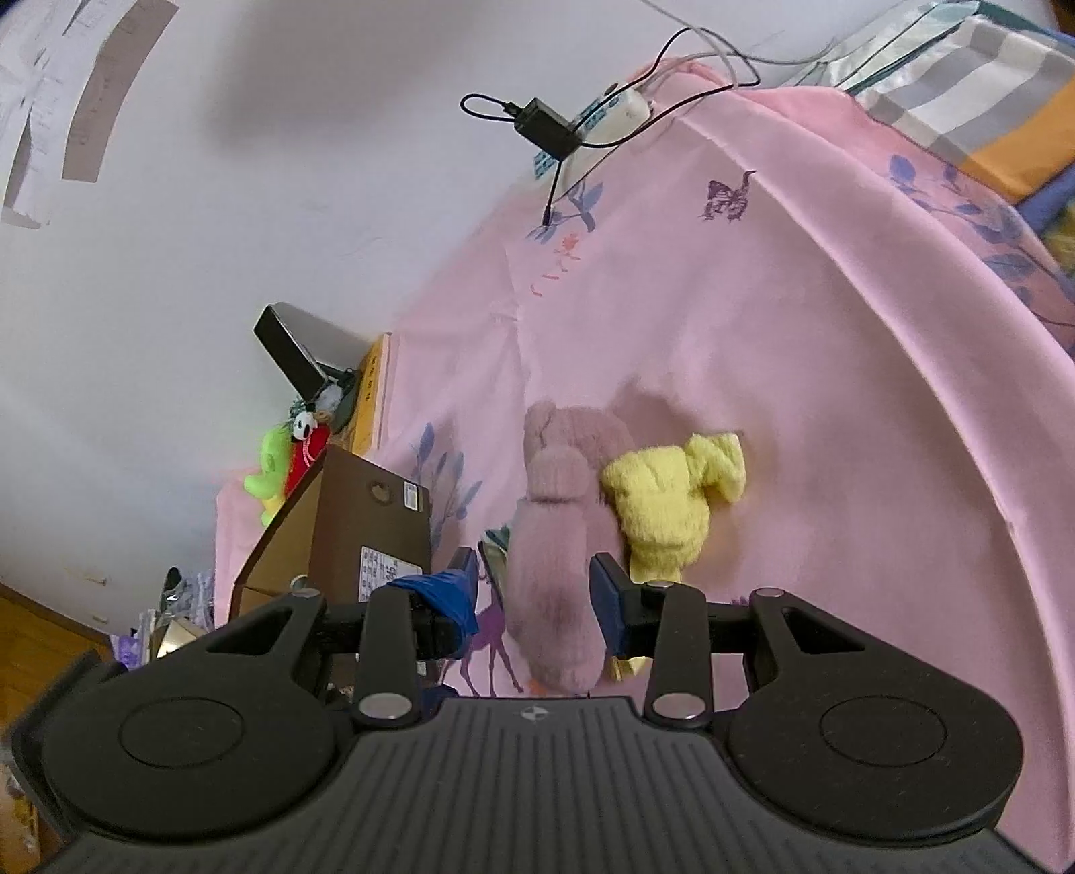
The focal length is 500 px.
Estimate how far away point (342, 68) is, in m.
0.455
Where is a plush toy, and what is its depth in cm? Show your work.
Location: (662, 489)
Opposite edges: (666, 446), (697, 559)
Span in the image = √((697 − 666)² + (559 − 446)²) = 117 px
True span ≈ 5.6 cm
Distance from the camera = focal length × true span ÷ span in the image = 500 × 5.6 ÷ 117 = 23.9 cm
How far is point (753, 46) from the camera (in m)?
0.441
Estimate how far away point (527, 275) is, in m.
0.490
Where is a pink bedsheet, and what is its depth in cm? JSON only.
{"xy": [897, 396], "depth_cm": 18.0}
